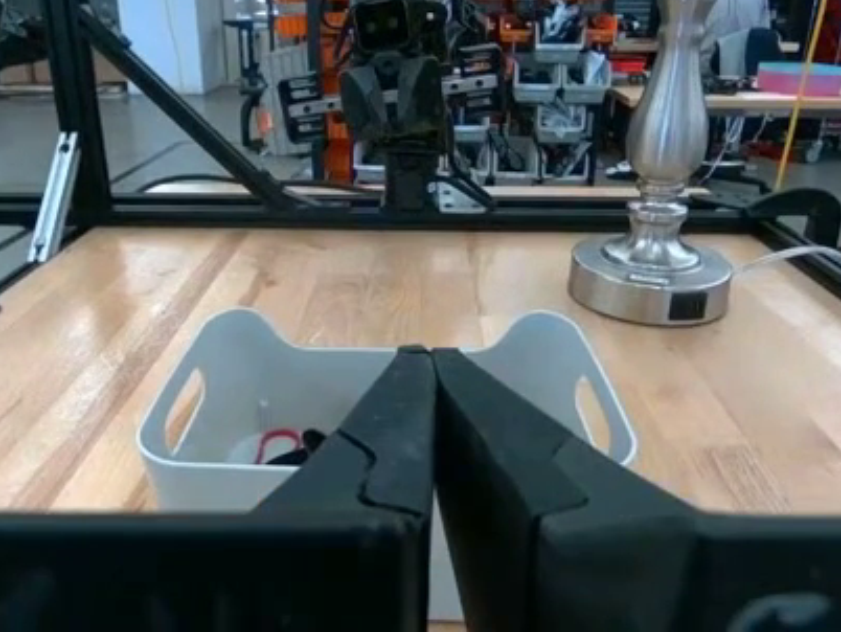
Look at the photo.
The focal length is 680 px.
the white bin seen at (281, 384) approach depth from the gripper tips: 221 millimetres
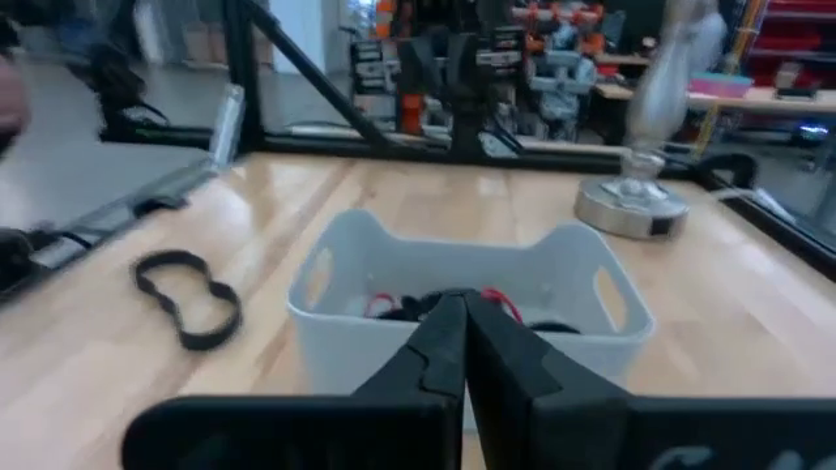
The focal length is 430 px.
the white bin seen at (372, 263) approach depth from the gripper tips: 202 millimetres
